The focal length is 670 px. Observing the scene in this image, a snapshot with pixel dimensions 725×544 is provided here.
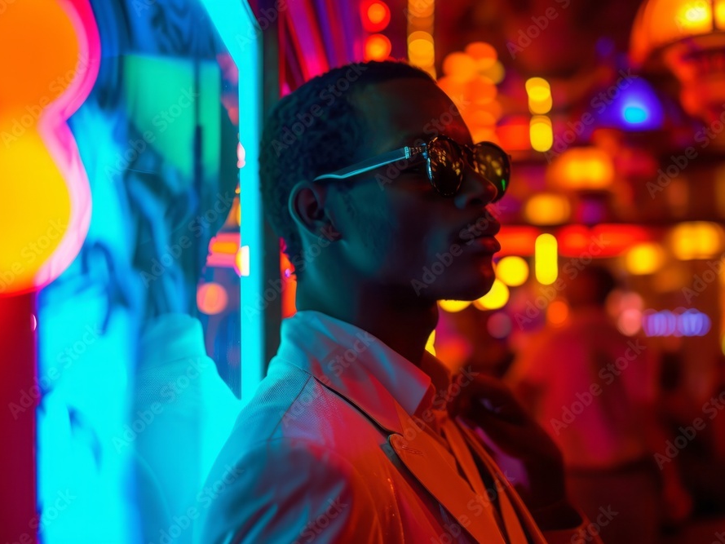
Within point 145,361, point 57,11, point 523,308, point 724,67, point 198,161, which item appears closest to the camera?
point 57,11

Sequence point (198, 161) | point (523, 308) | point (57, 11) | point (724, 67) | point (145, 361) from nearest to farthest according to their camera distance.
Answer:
point (57, 11)
point (145, 361)
point (198, 161)
point (724, 67)
point (523, 308)

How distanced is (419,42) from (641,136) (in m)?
3.44

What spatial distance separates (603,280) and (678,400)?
10.8ft

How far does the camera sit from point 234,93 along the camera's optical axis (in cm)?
190

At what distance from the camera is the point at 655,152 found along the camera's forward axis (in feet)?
24.9

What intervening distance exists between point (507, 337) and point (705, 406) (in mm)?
2465

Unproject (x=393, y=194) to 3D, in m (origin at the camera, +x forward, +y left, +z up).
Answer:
(1.33, -0.06, 0.15)

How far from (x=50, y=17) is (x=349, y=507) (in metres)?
0.90

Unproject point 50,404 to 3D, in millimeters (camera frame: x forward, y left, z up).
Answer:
(1046, 488, -206)

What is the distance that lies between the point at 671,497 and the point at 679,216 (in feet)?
13.7

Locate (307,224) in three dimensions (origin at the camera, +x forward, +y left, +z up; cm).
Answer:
(142, 12, 10)

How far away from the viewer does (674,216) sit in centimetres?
825

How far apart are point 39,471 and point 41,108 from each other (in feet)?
1.85

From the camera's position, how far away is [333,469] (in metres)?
0.96

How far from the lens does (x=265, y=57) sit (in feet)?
6.82

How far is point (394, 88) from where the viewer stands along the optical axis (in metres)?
1.40

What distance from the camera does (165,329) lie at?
4.73 feet

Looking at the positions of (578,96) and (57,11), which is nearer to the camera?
(57,11)

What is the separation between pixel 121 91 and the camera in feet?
4.15

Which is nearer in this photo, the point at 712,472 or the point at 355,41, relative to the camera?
the point at 355,41

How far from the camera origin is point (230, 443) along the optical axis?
105 cm

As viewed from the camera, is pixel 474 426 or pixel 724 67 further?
pixel 724 67
